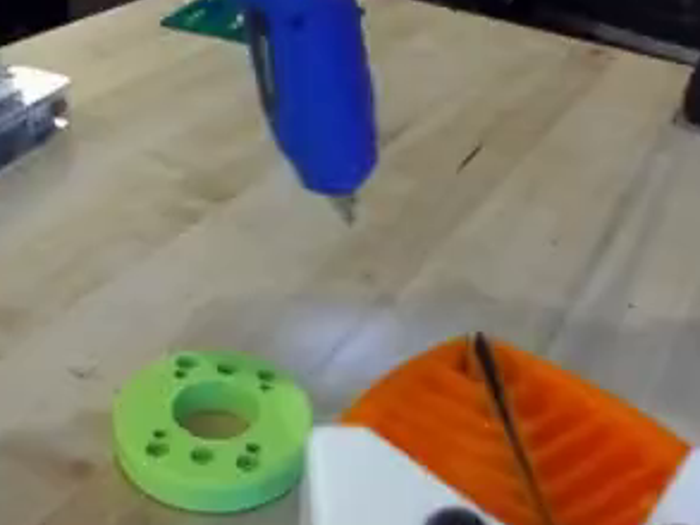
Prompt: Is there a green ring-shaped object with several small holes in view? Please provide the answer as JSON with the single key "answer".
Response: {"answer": "yes"}

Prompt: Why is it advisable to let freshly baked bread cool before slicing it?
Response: Cooling allows the crumb to set, so that the bread slices cleanly rather than becoming gummy.

Prompt: At what distance from the camera does the spot at (311,39) appear? Reply in plain English.
Response: 30.5 cm, roughly.

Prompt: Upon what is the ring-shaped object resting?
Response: On a wooden tabletop

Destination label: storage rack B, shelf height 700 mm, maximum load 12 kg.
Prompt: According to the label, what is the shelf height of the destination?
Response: The shelf height stated on the label is 700 mm.

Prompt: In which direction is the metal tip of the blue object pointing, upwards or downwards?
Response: Downwards

